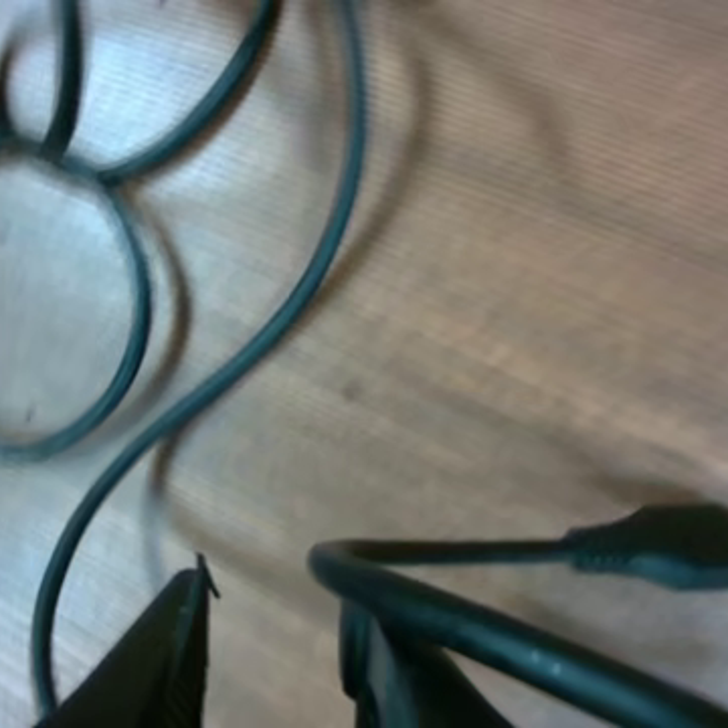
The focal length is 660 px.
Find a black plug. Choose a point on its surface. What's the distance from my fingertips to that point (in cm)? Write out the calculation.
Where the fingertips would meet: at (281, 603), depth ~ 9.5 cm
Black plug: at (682, 547), depth ~ 16.2 cm
Forward = object depth - fingertip depth = 16.2 - 9.5 = 6.7 cm
Right of the fingertips ~ 10.0 cm
Down from the fingertips ~ 1.1 cm
Total distance = sqrt(forward**2 + right**2 + down**2) = sqrt(6.7**2 + 10.0**2 + 1.1**2) = 12.1 cm
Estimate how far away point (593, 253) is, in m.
0.17
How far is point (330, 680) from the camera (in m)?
0.19
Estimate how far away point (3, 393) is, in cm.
21.7
